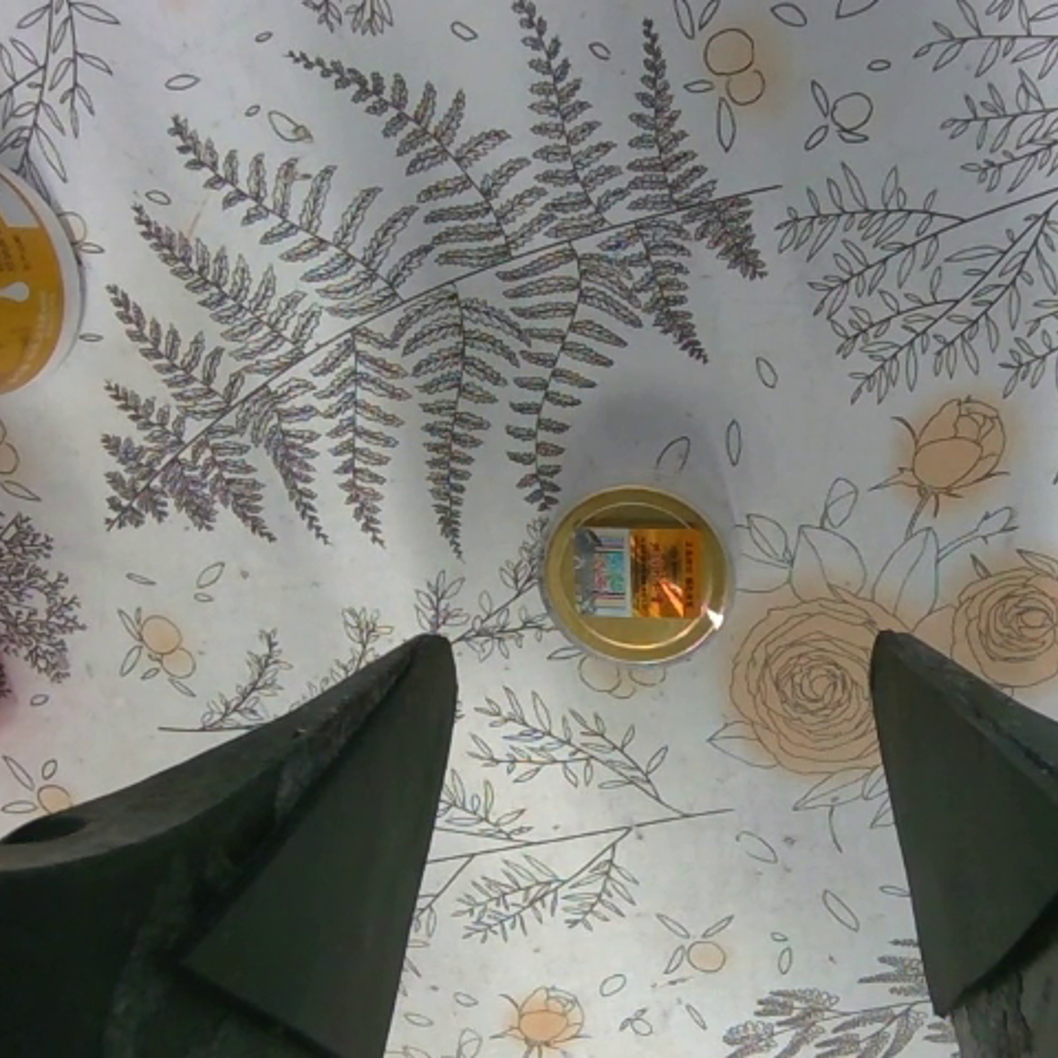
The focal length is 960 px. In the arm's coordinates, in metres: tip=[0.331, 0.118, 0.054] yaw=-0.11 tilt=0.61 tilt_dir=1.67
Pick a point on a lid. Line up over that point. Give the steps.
Lid: at (633, 578)
Where the gripper would land: (690, 582)
Gap right in the picture ≈ -0.011 m
Gap up in the picture ≈ 0.000 m
Picture right, in the arm's axes = (cos(yaw), sin(yaw)) = (cos(-0.11), sin(-0.11)) = (0.994, -0.110)
Picture up, in the arm's axes = (-sin(yaw), cos(yaw)) = (0.110, 0.994)
Move = gap right × picture right + gap up × picture up = -0.011 × (0.994, -0.110) + 0.000 × (0.110, 0.994) = (-0.011, 0.001) m
Goal = tip + move = (0.331, 0.118) + (-0.011, 0.001) = (0.320, 0.119) m
Distance to move = √((-0.011)² + 0.001²) = 0.011 m
Already lined up (within 0.02 m)? 0.011 < 0.02, so yes
